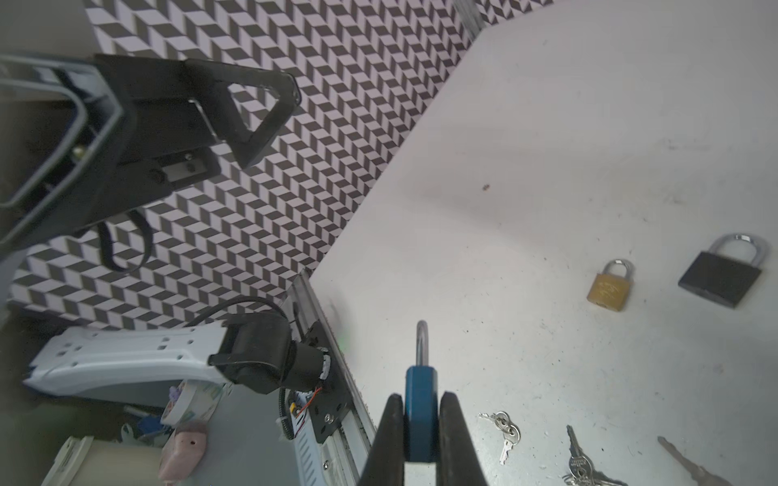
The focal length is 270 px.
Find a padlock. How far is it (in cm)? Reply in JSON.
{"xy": [609, 292], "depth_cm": 22.9}
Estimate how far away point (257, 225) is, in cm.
60.5
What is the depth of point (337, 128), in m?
0.63
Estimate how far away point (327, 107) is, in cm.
60.3
